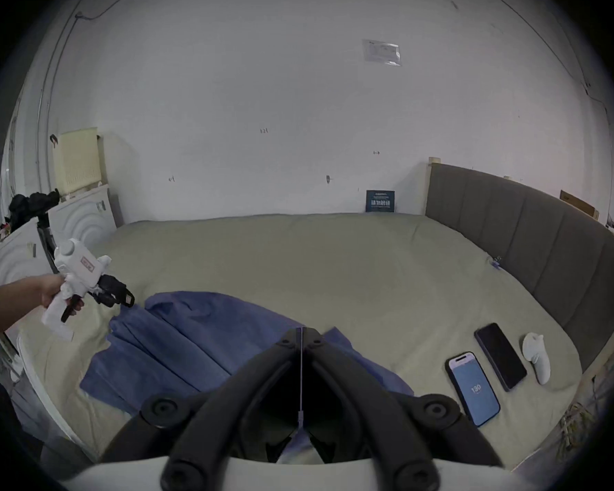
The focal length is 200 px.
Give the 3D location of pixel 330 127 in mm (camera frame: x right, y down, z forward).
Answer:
(127, -620, 906)

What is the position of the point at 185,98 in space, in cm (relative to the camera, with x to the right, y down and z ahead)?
(-70.7, -86.3, 78.0)

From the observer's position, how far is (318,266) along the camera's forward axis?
560mm

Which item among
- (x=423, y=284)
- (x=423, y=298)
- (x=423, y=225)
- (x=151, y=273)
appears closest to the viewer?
(x=423, y=298)

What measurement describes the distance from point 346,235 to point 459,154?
3.307 feet

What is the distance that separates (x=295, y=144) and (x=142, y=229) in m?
1.053

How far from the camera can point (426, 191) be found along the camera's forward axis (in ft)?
3.258

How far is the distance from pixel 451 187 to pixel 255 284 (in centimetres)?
92.9

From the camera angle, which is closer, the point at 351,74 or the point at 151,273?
the point at 151,273

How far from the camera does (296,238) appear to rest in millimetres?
746

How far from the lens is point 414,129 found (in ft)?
2.911

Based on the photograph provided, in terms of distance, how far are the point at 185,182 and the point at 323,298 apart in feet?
3.596

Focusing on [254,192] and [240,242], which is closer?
[240,242]

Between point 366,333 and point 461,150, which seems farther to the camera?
point 461,150

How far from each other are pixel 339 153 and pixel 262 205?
519 millimetres

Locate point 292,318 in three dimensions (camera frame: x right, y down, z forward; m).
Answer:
(-0.030, 0.149, 0.381)

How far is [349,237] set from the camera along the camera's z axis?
0.734m

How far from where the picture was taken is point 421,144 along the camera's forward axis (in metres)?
0.922

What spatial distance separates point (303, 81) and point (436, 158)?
33.40 inches

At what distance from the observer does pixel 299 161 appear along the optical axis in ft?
3.240

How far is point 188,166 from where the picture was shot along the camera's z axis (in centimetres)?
97.3

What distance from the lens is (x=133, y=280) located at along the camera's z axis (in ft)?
1.535

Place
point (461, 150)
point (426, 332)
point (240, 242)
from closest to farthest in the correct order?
point (426, 332) → point (240, 242) → point (461, 150)
